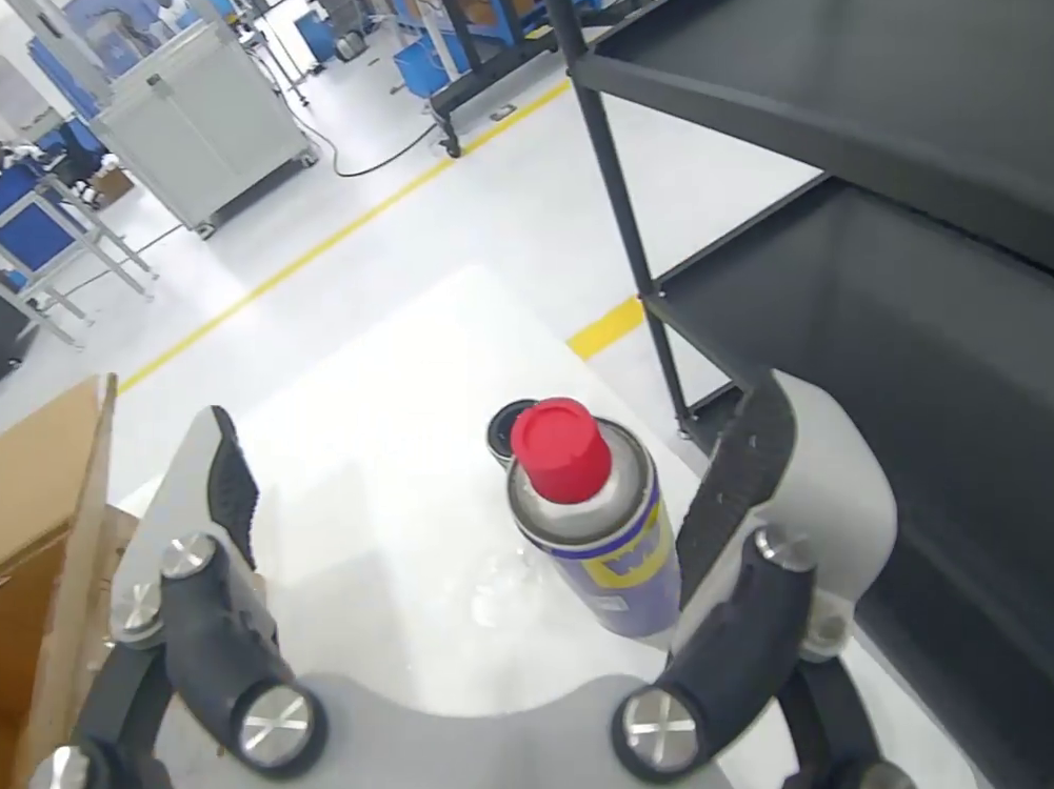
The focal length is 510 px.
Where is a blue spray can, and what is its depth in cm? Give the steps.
Pixel: (583, 491)
Edge pixels: (527, 536), (661, 500)
Apparent size = sqrt((661 - 527)^2 + (536 - 500)^2) = 139 px
True size ≈ 5.5 cm
Distance from the camera = focal length * true size / apparent size = 510 * 5.5 / 139 = 20.2 cm
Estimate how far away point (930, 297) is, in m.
0.547
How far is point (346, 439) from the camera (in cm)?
50.9
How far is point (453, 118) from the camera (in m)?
2.630
